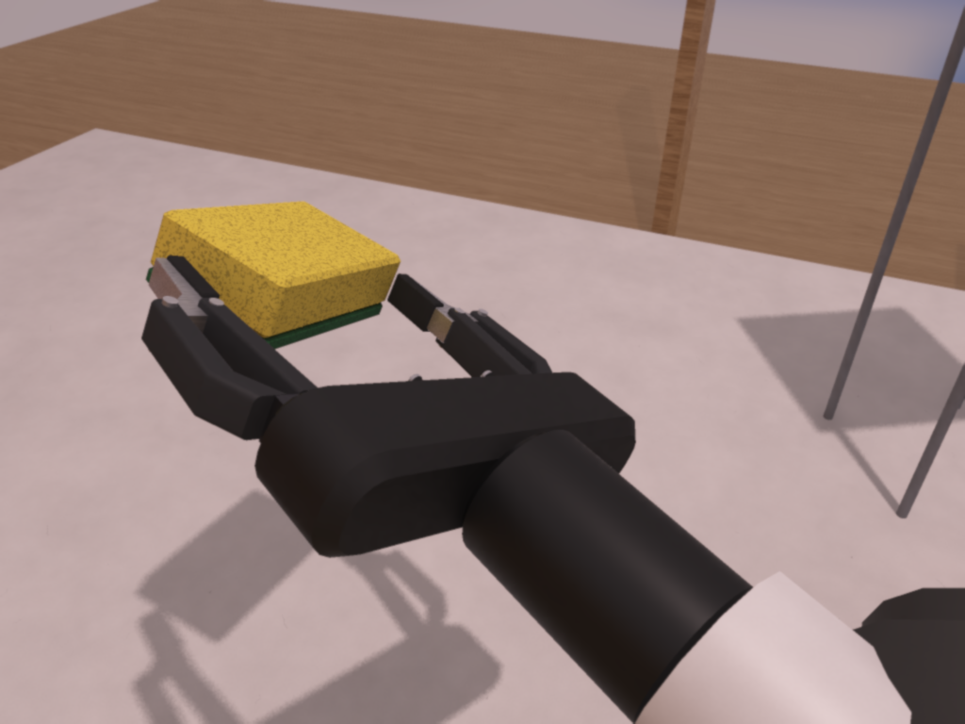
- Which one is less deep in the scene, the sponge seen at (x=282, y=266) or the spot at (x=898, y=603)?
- The sponge seen at (x=282, y=266) is in front.
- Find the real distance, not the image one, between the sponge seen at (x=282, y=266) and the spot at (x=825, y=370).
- Best guess: 21.5 inches.
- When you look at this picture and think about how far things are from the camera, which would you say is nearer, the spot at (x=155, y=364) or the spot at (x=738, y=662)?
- the spot at (x=738, y=662)
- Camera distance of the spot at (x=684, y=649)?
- Its depth is about 7.4 inches.
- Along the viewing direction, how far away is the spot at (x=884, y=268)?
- About 21.8 inches from the camera.
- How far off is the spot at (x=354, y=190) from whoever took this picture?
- It's about 38.0 inches away.
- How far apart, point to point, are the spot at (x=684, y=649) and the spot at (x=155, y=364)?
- About 23.3 inches, straight-line.
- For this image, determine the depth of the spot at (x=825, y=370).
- About 27.0 inches from the camera.
